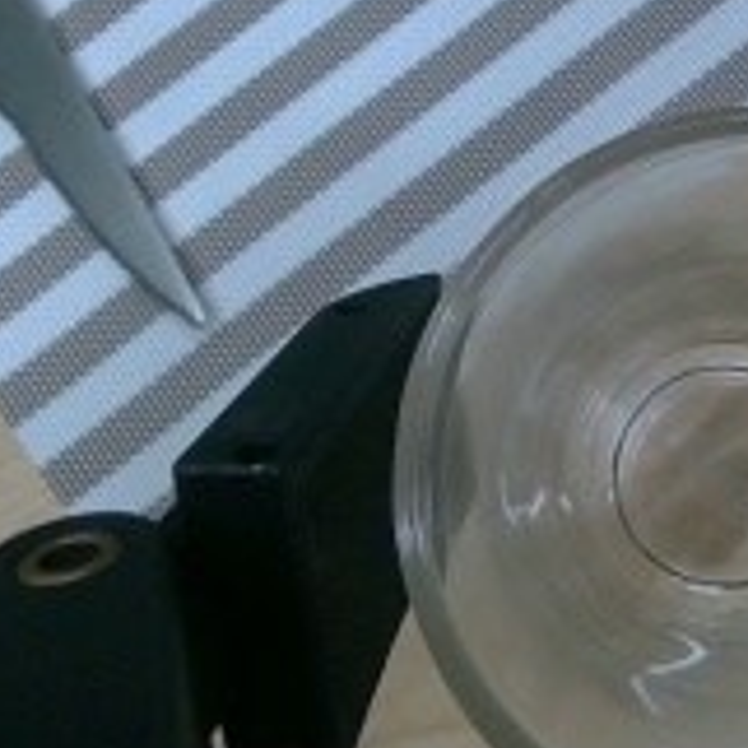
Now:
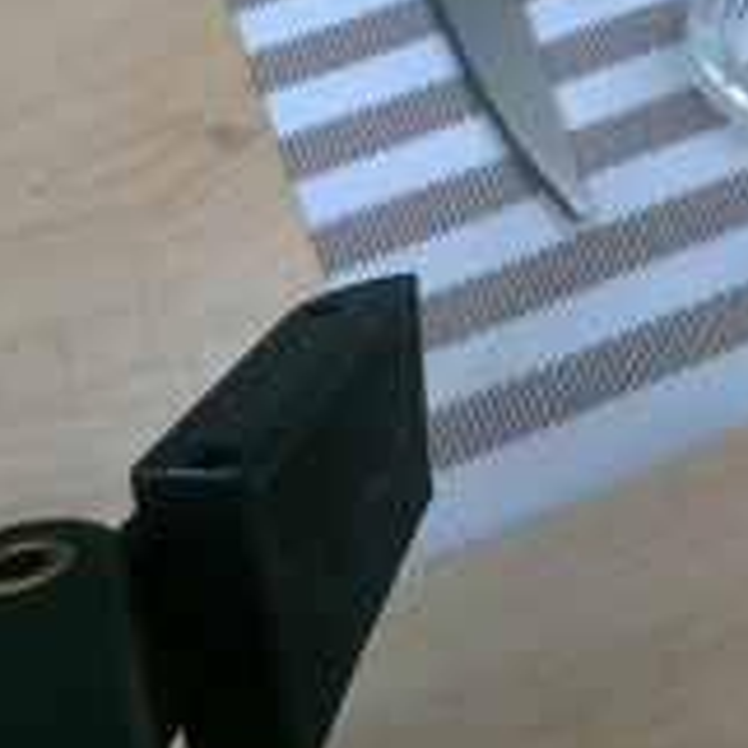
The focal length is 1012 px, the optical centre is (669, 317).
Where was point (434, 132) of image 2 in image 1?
[68, 273]
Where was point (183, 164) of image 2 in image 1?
out of view
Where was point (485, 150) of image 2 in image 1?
[115, 279]
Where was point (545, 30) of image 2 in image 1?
[140, 150]
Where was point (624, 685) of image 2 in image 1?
hidden
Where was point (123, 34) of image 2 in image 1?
out of view
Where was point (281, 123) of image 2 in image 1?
out of view
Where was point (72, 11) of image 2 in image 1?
out of view
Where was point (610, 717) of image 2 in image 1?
hidden
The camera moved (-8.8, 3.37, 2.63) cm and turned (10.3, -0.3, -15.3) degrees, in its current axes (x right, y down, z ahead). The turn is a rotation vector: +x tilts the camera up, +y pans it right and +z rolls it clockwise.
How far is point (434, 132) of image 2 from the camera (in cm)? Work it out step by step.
Same point in image 1: (68, 273)
Lens distortion: small
Without the rotation = (68, 273) rotated by (-10.3, 0.3, 15.3) degrees = (87, 297)
Shift in x = 87 - 434 = -347 px
Pixels from centre = 87 - 669 = -582 px
Depth = (focal length · move right - pixels from centre · move ahead) / shift = (1012 · (-8.8) - (-582) · 2.63) / (-347) = (-8905.6 - (-1530.66)) / (-347) = -7374.94 / (-347) = 21.3 cm
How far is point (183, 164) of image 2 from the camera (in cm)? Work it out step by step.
Same point in image 1: out of view, so can't triangulate
Depth by eye ≈ 20.8 cm
